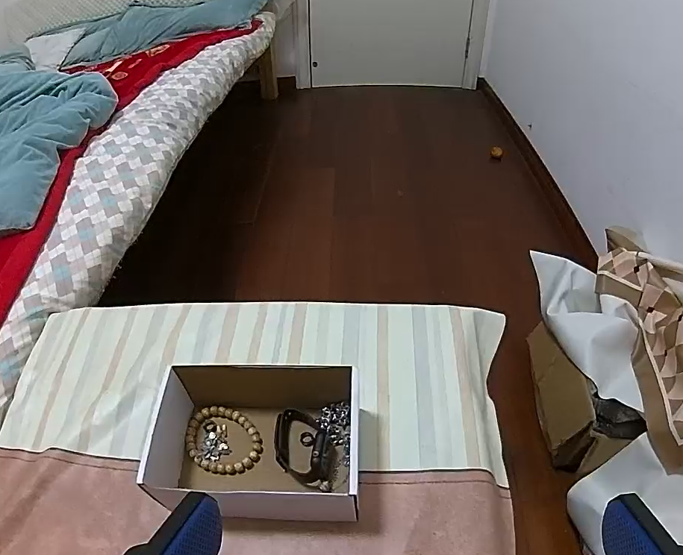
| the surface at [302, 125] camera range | 198 cm |
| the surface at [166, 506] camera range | 36 cm |
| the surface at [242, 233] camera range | 142 cm |
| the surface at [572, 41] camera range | 120 cm |
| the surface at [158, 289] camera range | 126 cm |
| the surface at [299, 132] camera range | 193 cm |
